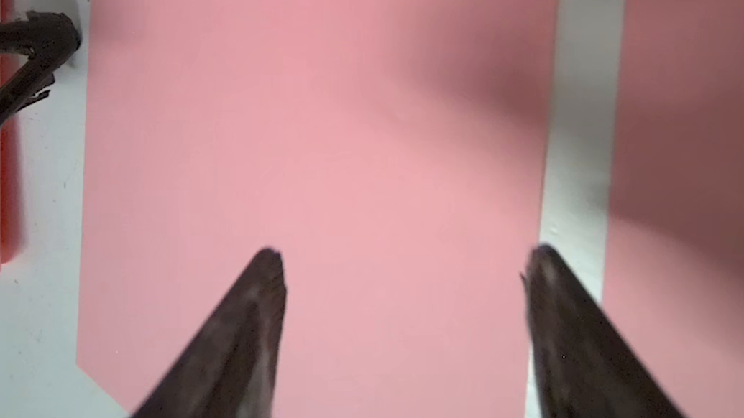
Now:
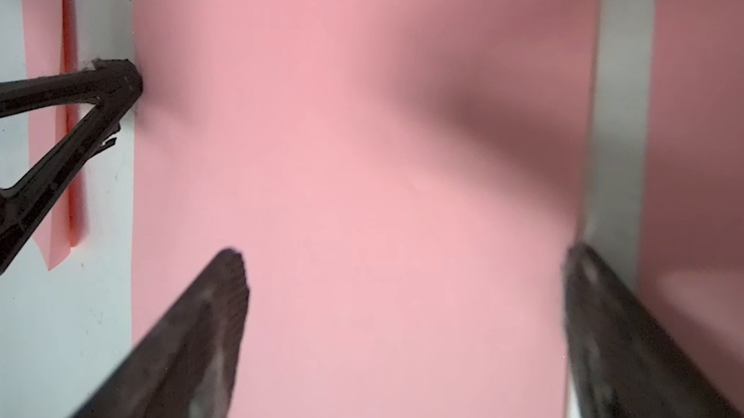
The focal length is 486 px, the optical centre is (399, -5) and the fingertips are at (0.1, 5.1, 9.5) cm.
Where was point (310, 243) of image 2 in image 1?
[292, 236]
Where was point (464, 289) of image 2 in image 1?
[444, 273]
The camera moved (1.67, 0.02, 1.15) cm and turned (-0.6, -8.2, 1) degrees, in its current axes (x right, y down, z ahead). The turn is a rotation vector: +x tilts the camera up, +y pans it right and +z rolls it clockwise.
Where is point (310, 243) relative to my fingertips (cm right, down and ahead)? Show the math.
Same point in image 1: (292, 236)
Lens distortion: small
Corrected for the turn = (292, 236) rotated by (0.6, 8.2, -1) degrees = (368, 226)
Shift in x = 368 - 310 = 58 px
Pixels from centre = 368 - 399 = -31 px
Depth = (focal length · move right - pixels from centre · move ahead) / shift = (486 · 1.67 - (-31) · 1.15) / 58 = (811.62 - (-35.65)) / 58 = 847.27 / 58 = 14.6 cm
Right of the camera ≈ -2.7 cm
Down from the camera ≈ 7.0 cm
From the fingertips = (right, down, depth) - fingertips = (-2.7, 7.0, 14.6) - (0.1, 5.1, 9.5) = (-2.8, 1.9, 5.1) cm
Would closing now pinch that exact spot? no
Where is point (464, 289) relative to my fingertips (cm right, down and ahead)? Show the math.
Same point in image 1: (444, 273)
Lens distortion: small
Corrected for the turn = (444, 273) rotated by (0.6, 8.2, -1) degrees = (520, 272)
Shift in x = 520 - 464 = 56 px
Pixels from centre = 520 - 399 = 121 px
Depth = (focal length · move right - pixels from centre · move ahead) / shift = (486 · 1.67 - 121 · 1.15) / 56 = (811.62 - 139.15) / 56 = 672.47 / 56 = 12.0 cm
Right of the camera ≈ 1.6 cm
Down from the camera ≈ 6.8 cm
From the fingertips = (right, down, depth) - fingertips = (1.6, 6.8, 12.0) - (0.1, 5.1, 9.5) = (1.5, 1.7, 2.5) cm
Would closing now pinch that exact spot? no
